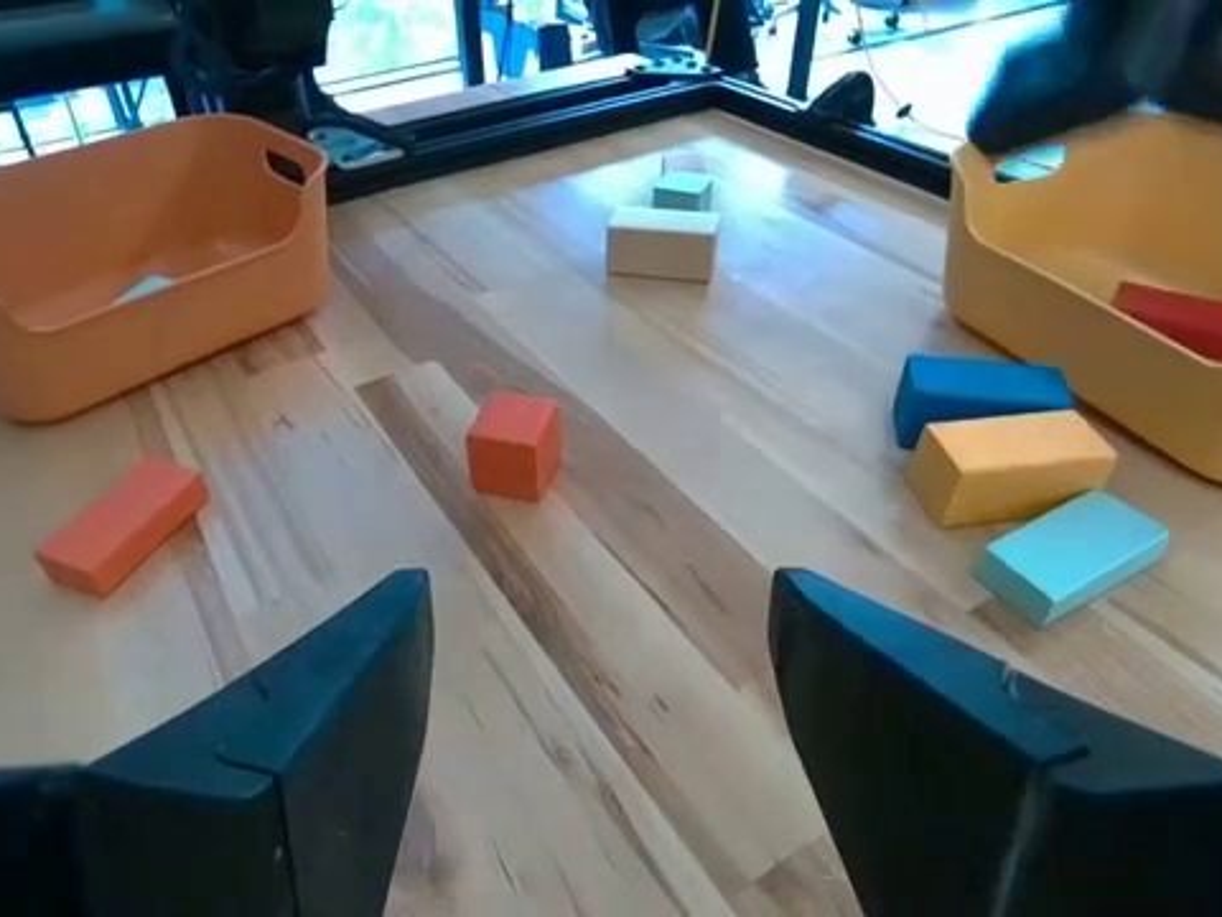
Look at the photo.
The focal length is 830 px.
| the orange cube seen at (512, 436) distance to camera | 12.6 in. |
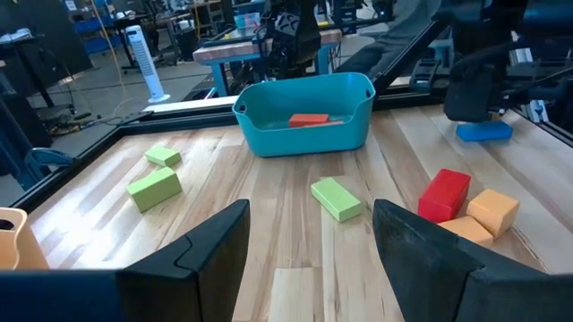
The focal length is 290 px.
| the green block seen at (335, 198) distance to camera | 12.6 in. |
